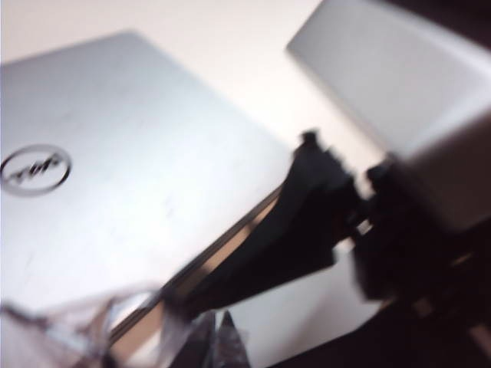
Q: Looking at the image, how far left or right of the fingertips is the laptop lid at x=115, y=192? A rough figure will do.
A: 8cm to the left
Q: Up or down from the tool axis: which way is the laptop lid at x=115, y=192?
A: down
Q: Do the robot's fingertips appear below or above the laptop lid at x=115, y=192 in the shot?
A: below
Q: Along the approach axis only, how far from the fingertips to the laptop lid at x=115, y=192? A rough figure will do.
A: around 13cm
